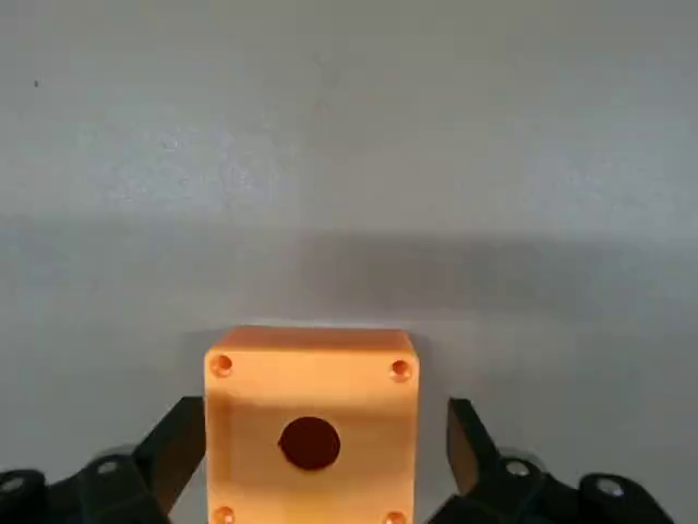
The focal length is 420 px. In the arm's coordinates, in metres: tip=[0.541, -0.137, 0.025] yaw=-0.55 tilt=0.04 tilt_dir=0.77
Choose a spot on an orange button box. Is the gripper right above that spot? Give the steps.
Orange button box: at (311, 424)
Going straight down, the gripper lands at: (328, 405)
Error right in the image ≈ -0.006 m
Error up in the image ≈ -0.006 m
Image right, in the arm's axes = (cos(yaw), sin(yaw)) = (cos(-0.55), sin(-0.55)) = (0.853, -0.523)
Image up, in the arm's axes = (-sin(yaw), cos(yaw)) = (0.523, 0.853)
Move = error right × image right + error up × image up = -0.006 × (0.853, -0.523) + (-0.006) × (0.523, 0.853) = (-0.008, -0.002) m
Target = tip + move = (0.541, -0.137) + (-0.008, -0.002) = (0.533, -0.139) m
Length of the move = √((-0.008)² + (-0.002)²) = 0.008 m
Lined up (within 0.02 m)? 0.008 < 0.02, so yes
